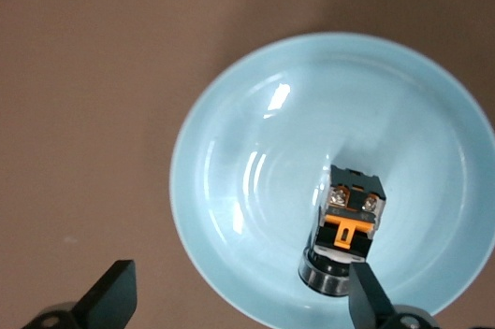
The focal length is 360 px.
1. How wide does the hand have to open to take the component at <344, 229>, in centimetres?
3.0 cm wide.
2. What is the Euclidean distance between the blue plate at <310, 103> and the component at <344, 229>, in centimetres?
Just about 7.2 cm.
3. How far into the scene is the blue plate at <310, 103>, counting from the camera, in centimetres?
Estimated at 20.6 cm.
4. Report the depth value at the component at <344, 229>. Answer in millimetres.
The camera is 191 mm from the component at <344, 229>.
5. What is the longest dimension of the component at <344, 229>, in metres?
Roughly 0.069 m at its longest.
